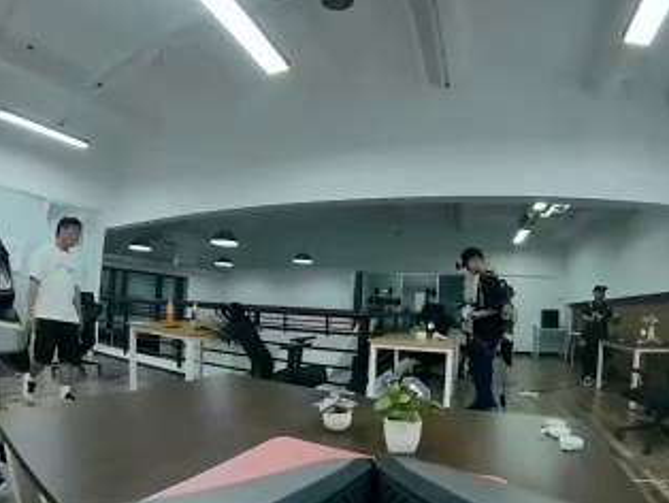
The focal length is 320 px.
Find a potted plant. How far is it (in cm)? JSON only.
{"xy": [405, 401], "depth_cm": 54.8}
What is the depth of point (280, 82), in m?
3.014
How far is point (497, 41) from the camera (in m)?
2.217
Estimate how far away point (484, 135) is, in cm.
271.1
